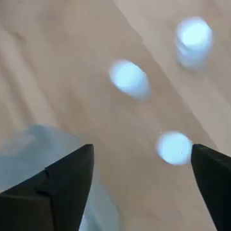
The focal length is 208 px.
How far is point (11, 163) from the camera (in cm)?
38.7
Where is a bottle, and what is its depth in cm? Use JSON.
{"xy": [174, 147], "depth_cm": 24.5}
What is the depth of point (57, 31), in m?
0.39
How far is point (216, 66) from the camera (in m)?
0.31
